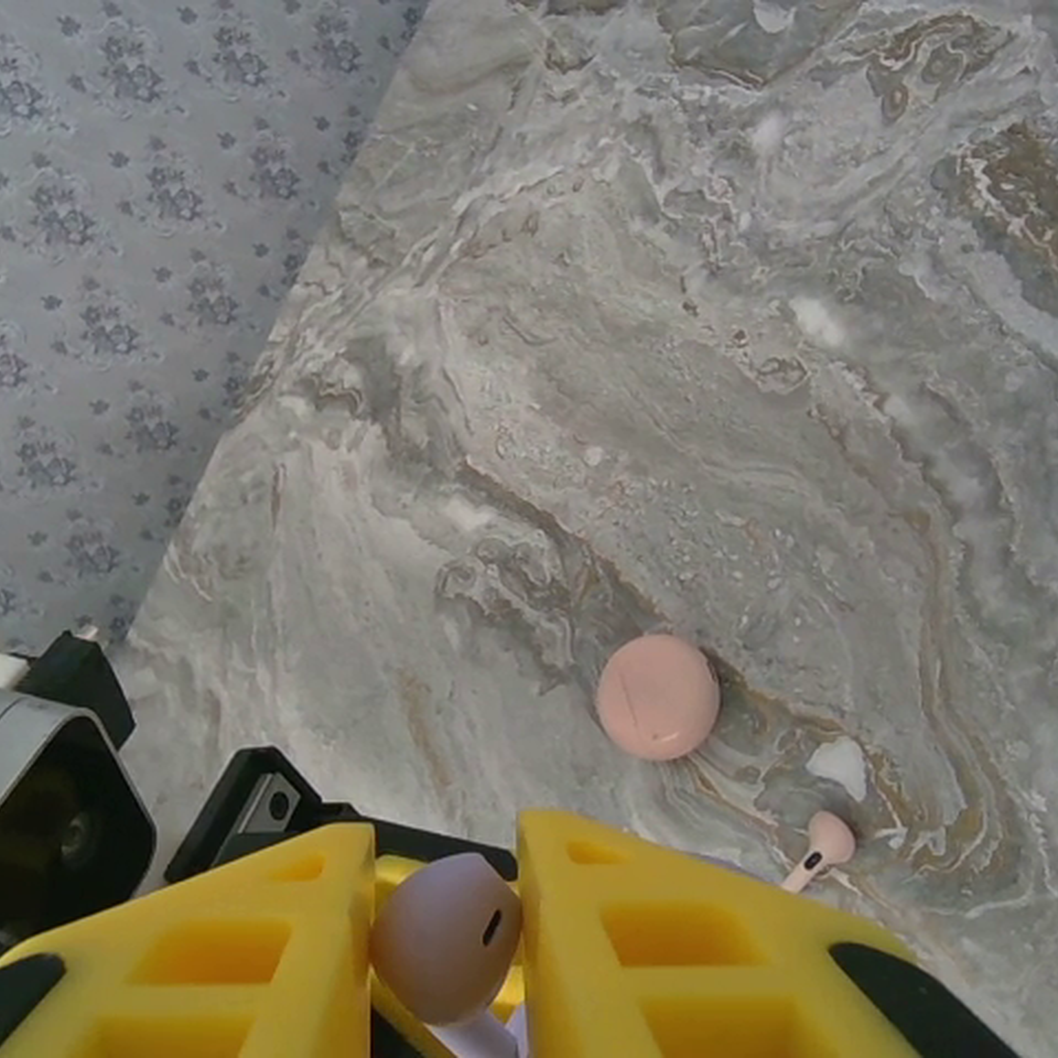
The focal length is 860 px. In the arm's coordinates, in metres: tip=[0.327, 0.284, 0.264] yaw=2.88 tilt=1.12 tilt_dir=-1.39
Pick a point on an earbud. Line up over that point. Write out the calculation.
Earbud: at (832, 838)
Where the gripper would land: (444, 855)
Offset right in the image ≈ -0.040 m, ignoring height (the point only appears right of the landing spot because of the viewpoint)
Offset up in the image ≈ 0.032 m
Image right, in the arm's axes = (cos(yaw), sin(yaw)) = (cos(2.88), sin(2.88)) = (-0.966, 0.259)
Image up, in the arm's axes = (-sin(yaw), cos(yaw)) = (-0.259, -0.966)
Move = offset right * image right + offset up * image up = -0.040 * (-0.966, 0.259) + 0.032 * (-0.259, -0.966) = (0.030, -0.041) m
Goal = tip + move = (0.327, 0.284) + (0.030, -0.041) = (0.357, 0.243) m
Length of the move = sqrt(0.030^2 + (-0.041)^2) = 0.051 m
Lined up before the move (within 0.02 m)? 0.051 >= 0.02, so no
